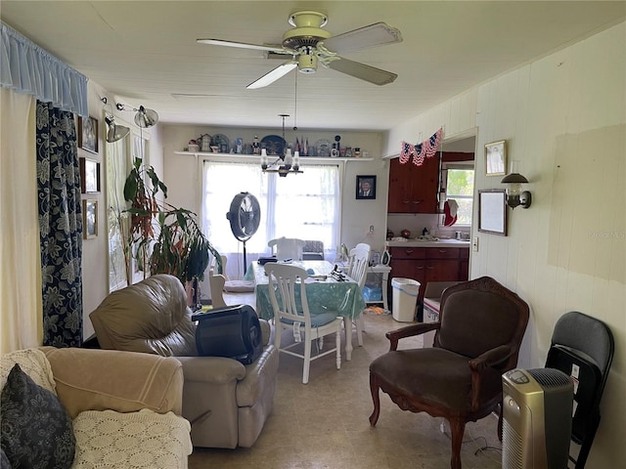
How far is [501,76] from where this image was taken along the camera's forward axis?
2.82 m

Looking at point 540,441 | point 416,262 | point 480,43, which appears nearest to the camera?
point 540,441

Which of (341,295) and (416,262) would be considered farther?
(416,262)

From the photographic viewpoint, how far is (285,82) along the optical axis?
3.09 metres

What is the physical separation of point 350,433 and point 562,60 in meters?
2.50

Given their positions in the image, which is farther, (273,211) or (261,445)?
(273,211)

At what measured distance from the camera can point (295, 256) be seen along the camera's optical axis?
5113 millimetres

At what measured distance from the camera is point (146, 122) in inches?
145

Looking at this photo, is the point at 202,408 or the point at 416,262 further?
the point at 416,262

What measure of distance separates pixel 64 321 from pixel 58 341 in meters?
0.12

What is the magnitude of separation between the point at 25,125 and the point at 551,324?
10.2ft

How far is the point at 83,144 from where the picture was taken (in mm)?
3023

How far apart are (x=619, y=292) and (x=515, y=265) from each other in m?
0.80

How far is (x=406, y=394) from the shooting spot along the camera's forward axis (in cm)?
237

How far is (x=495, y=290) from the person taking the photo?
2.64 meters

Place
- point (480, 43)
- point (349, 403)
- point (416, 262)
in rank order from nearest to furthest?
point (480, 43), point (349, 403), point (416, 262)

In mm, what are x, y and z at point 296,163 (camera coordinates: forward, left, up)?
(4047, 156, 687)

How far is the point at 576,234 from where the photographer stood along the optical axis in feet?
7.20

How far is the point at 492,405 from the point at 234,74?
103 inches

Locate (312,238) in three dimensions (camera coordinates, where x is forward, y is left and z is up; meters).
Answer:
(5.79, 0.01, -0.06)

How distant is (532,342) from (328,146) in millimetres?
3764

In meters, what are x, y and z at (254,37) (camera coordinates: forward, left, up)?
(2.17, 0.30, 1.02)

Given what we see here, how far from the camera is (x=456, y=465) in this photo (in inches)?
85.4
